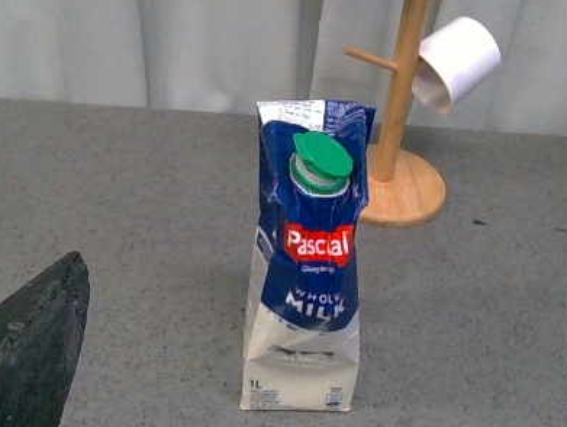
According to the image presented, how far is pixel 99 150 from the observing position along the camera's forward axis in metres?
0.629

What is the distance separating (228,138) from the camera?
0.666 m

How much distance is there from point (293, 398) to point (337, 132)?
0.603ft

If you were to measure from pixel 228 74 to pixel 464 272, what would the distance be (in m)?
0.356

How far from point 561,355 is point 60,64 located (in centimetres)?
60.4

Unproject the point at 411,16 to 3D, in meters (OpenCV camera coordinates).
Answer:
(0.108, -0.166, 0.481)

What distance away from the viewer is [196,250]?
51.6cm

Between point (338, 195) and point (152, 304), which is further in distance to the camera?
point (152, 304)

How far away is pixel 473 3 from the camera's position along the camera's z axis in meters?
0.612

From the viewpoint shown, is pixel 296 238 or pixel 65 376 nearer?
pixel 65 376

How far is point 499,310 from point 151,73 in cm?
47.2

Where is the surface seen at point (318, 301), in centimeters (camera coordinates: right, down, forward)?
(1.8, 4.4, 30.2)

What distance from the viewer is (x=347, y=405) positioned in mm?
397

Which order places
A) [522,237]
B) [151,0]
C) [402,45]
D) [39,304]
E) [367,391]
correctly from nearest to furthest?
[39,304] < [367,391] < [402,45] < [522,237] < [151,0]

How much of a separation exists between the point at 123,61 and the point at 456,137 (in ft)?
1.351

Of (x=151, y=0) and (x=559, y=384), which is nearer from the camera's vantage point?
(x=559, y=384)

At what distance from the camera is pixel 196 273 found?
1.618 feet

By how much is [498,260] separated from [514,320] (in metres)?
0.071

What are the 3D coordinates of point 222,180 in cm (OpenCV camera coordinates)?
(-6.3, -3.4, 60.0)

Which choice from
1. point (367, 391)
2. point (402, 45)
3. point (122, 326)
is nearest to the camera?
point (367, 391)

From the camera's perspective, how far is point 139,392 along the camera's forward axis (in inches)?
15.75

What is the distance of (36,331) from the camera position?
3.17 inches

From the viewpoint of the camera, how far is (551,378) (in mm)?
437
